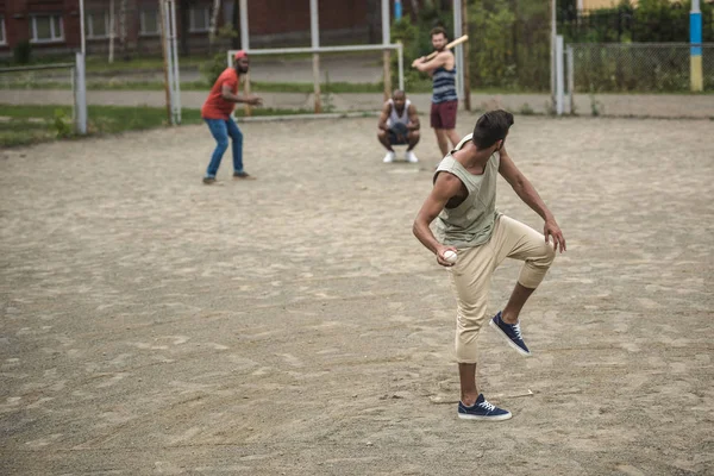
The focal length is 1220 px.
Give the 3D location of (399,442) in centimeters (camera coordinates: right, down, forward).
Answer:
(21, 100, 599)

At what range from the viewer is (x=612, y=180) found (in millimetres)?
14508

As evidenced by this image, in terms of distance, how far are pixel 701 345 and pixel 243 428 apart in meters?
2.96

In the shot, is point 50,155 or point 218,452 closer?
point 218,452

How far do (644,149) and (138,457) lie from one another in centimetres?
1252

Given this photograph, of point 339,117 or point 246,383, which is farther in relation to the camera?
point 339,117

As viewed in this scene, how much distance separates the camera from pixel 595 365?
7160mm

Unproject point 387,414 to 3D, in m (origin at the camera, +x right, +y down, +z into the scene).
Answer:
(0.16, 0.93, 6.45)

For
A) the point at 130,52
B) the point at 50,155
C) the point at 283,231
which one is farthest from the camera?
the point at 130,52

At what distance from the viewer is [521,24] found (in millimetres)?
26188

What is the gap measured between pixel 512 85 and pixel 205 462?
2167cm

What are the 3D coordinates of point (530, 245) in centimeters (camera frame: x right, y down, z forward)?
(96, 4, 677)

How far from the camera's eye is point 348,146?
19453mm

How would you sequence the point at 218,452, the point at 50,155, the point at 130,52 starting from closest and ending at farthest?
the point at 218,452 < the point at 50,155 < the point at 130,52

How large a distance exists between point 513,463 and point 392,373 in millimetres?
1712

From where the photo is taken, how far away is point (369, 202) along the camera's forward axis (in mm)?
13789

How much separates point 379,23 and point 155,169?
10.1 m

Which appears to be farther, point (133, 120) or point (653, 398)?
point (133, 120)

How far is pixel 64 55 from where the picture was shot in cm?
3797

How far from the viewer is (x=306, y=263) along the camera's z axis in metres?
10.6

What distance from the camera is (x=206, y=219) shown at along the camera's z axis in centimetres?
1320

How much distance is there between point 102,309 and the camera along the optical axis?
9.21 meters

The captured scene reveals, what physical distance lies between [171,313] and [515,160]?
8633 mm
